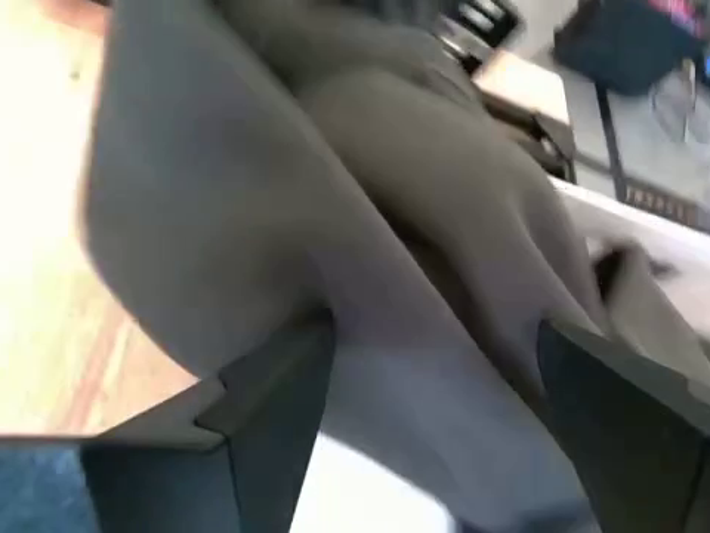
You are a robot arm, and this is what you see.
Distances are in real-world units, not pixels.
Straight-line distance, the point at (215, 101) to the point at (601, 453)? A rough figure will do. They're about 10 cm apart.
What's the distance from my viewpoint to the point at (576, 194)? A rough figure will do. Roughly 25 cm.
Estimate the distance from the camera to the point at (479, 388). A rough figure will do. Depth: 12 cm.
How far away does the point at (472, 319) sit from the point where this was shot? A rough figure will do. Estimated at 12 cm.
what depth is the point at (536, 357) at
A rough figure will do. I'd say 12 cm.
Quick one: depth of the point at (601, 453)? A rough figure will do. 8 cm from the camera.
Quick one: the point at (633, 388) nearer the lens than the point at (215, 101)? Yes
